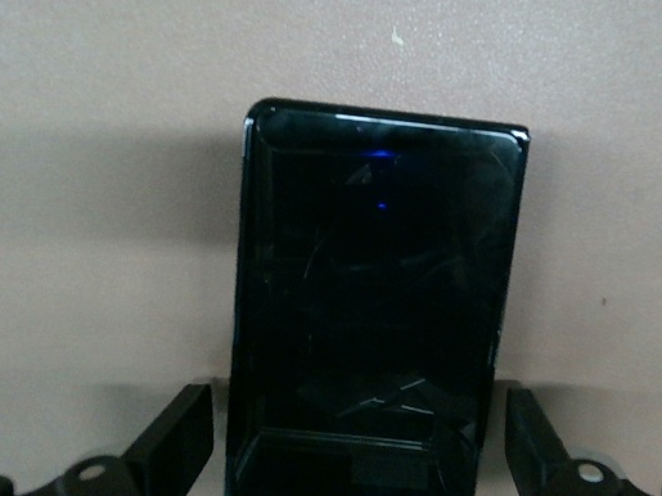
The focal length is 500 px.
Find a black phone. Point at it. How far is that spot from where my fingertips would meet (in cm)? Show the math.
Where the fingertips would meet: at (361, 398), depth ≈ 16.4 cm
Black phone: at (378, 216), depth ≈ 12.3 cm
Forward = object depth − fingertip depth = 12.3 − 16.4 = -4.1 cm
Right of the fingertips ≈ 0.7 cm
Down from the fingertips ≈ -6.1 cm
Distance = √(forward² + right² + down²) = √((-4.1)² + 0.7² + (-6.1)²) = 7.4 cm
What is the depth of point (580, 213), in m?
0.135
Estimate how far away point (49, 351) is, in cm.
14.0
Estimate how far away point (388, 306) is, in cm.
12.7
